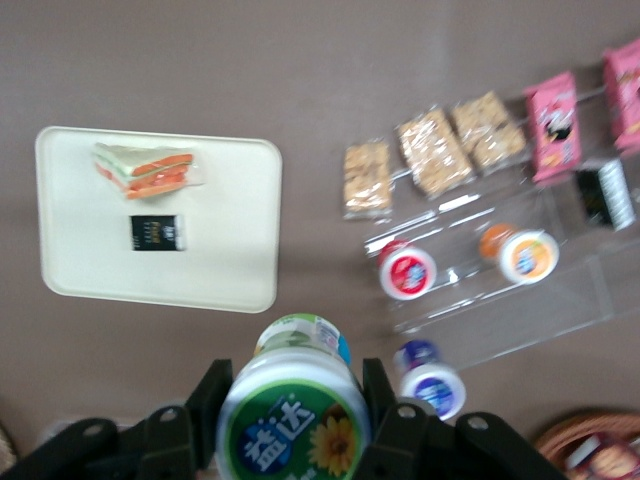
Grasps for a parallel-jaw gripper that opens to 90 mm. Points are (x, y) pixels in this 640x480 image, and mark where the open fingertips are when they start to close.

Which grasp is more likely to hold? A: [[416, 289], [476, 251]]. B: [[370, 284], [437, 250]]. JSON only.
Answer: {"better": "B", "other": "finger_hits_object"}

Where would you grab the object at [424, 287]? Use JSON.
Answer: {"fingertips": [[373, 285], [434, 250]]}

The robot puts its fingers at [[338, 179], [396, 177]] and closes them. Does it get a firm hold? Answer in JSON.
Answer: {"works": true}

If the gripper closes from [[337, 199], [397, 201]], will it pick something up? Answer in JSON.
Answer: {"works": true}

